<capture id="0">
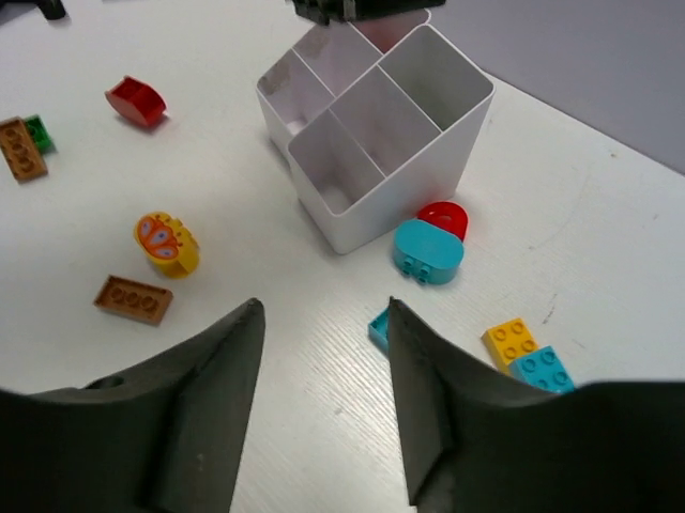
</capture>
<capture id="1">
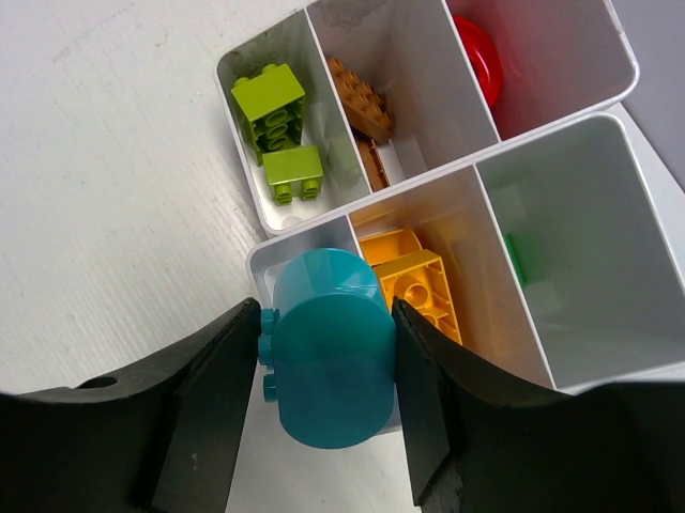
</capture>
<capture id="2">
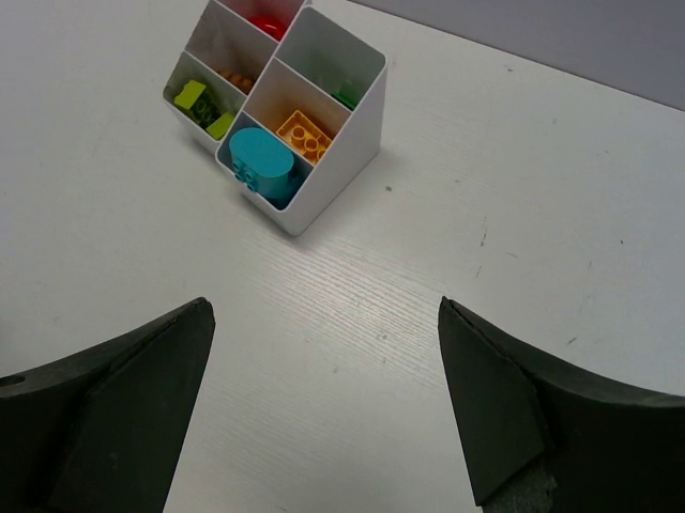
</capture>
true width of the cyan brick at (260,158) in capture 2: 5.3 cm
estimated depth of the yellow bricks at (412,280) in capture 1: 20.0 cm
